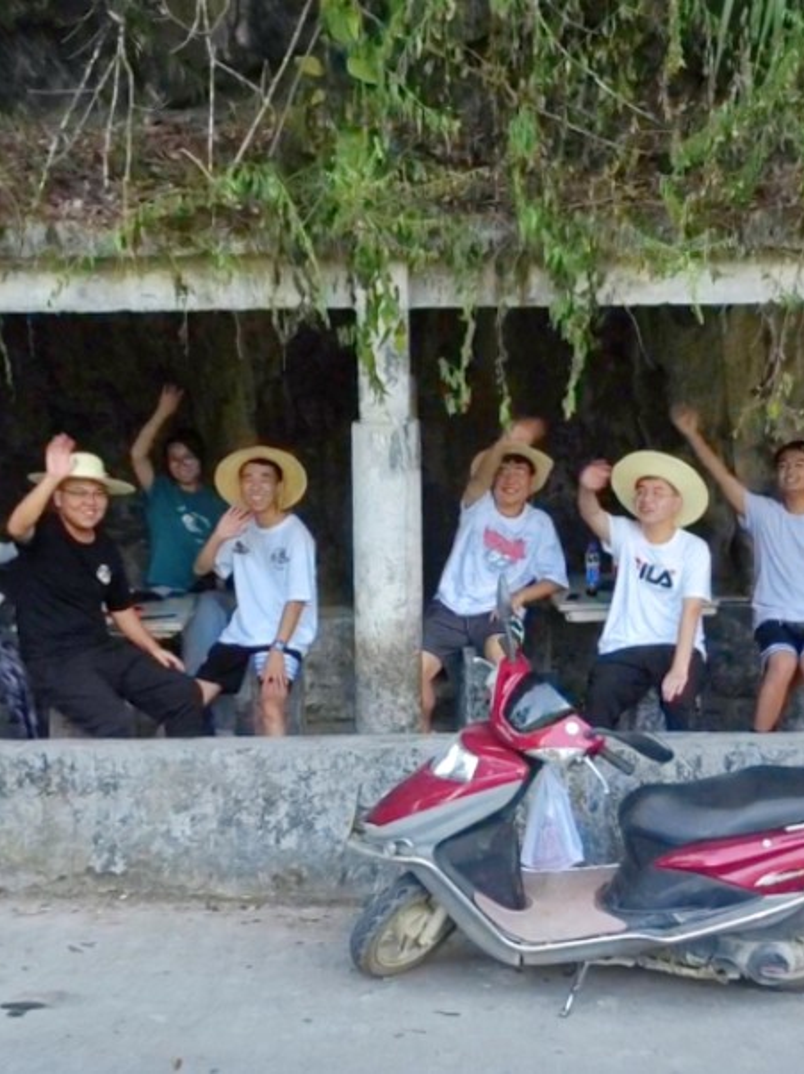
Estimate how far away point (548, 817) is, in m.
5.117
